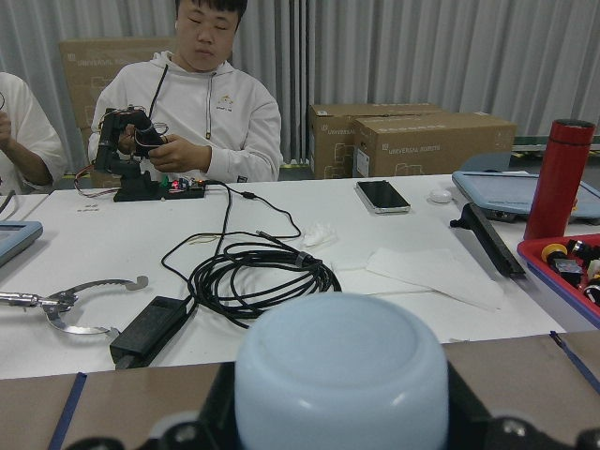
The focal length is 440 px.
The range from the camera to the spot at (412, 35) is 121 in.
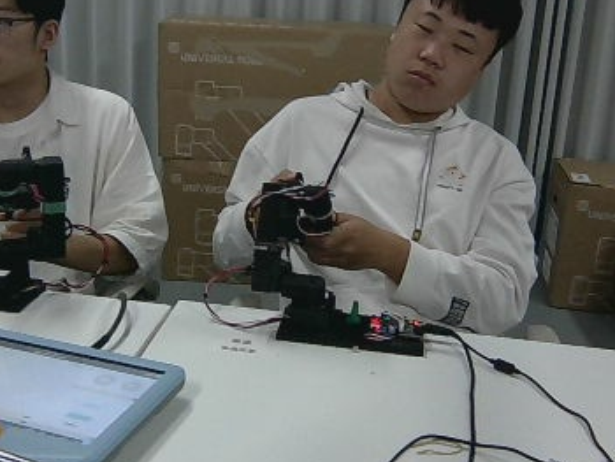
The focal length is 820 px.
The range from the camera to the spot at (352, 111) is 58 in.
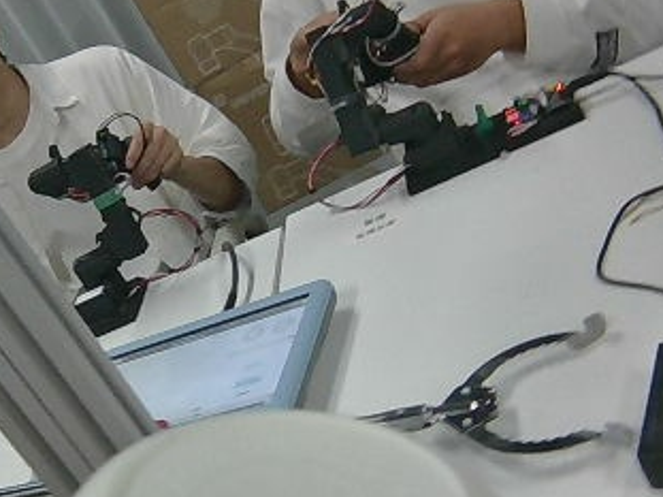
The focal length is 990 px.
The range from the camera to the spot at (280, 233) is 47 in.
